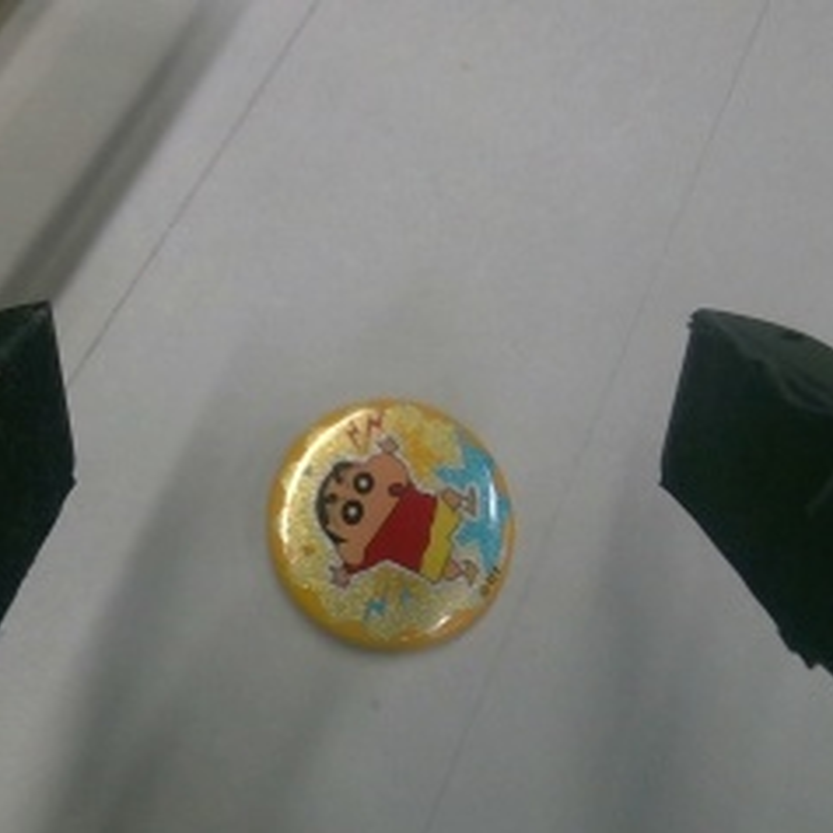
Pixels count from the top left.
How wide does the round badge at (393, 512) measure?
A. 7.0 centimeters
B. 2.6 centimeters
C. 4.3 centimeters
C. 4.3 centimeters
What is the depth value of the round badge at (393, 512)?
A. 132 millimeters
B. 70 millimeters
A. 132 millimeters
